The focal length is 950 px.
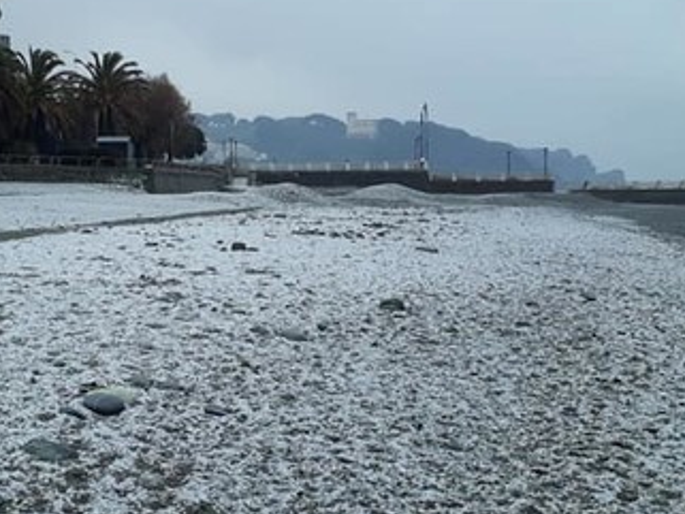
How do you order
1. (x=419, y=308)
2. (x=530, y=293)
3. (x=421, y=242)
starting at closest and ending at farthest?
1. (x=419, y=308)
2. (x=530, y=293)
3. (x=421, y=242)

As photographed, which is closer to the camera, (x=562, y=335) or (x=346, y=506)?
(x=346, y=506)

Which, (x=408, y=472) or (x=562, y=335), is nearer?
(x=408, y=472)

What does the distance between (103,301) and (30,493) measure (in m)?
4.29

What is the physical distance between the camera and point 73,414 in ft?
17.5

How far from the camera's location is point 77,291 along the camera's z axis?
896 centimetres

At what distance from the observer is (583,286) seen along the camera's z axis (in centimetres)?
1210

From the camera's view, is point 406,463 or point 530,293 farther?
point 530,293

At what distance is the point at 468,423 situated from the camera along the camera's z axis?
603 cm

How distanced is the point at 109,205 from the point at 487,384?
72.9 ft

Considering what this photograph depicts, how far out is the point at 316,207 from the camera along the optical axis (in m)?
34.7

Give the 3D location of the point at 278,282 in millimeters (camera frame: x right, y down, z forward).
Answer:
(-702, 273, 10299)

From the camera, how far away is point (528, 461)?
553 cm

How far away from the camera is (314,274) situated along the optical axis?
1118 centimetres

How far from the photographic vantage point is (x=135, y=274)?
409 inches

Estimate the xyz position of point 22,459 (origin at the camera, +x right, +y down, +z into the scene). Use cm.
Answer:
(-160, 102, 467)

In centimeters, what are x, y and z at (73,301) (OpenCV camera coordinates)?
(-242, 41, 839)

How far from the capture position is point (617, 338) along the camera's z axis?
904cm

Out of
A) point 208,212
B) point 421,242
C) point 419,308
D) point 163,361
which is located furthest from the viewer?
point 208,212

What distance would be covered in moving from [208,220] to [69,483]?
17.7 m

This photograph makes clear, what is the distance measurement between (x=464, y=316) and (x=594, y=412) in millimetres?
2695

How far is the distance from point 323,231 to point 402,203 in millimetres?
24710

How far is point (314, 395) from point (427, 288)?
4.50 meters
